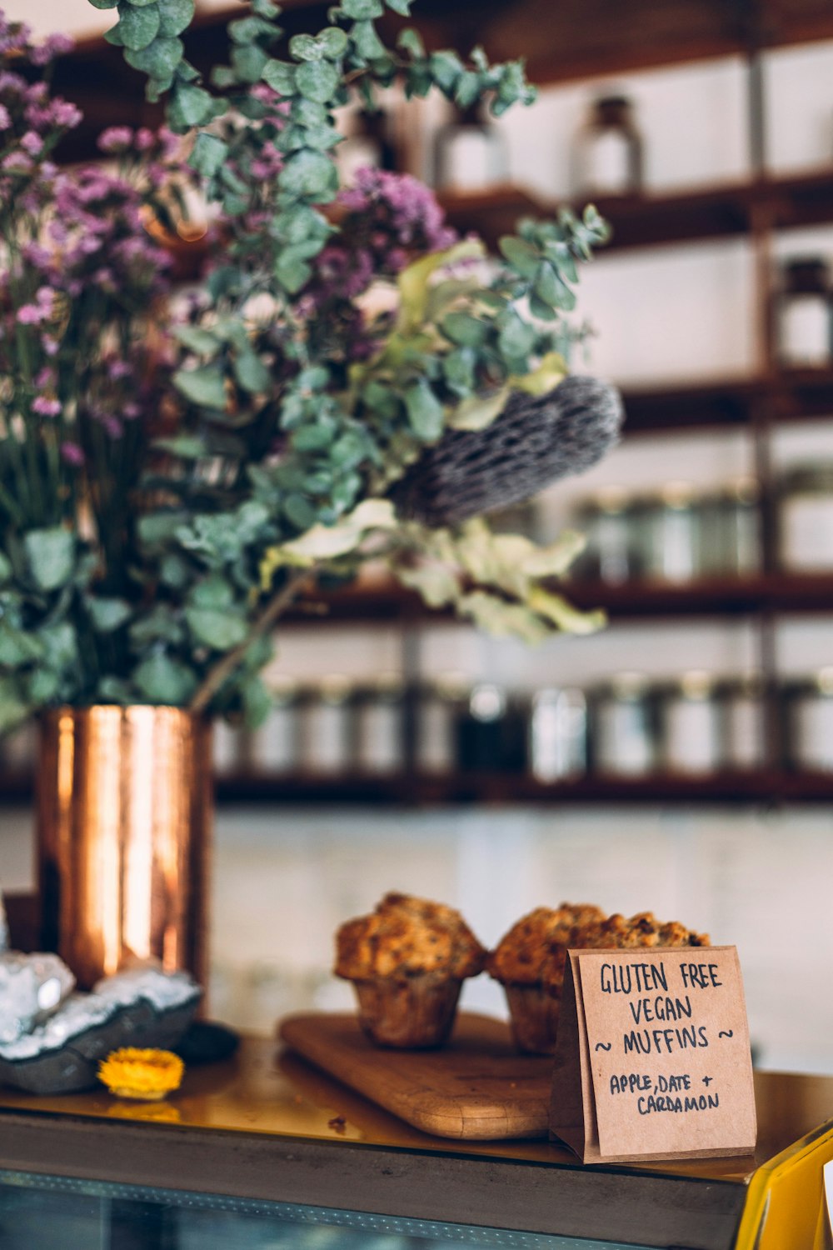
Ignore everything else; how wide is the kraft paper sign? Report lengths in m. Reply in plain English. Just about 0.1 m.
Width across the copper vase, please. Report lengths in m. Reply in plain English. About 0.1 m.
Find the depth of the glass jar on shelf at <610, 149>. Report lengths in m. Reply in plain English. Somewhere near 2.7 m.
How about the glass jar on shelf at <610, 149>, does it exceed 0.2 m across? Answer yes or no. no
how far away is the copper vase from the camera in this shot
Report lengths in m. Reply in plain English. That's 1.3 m.
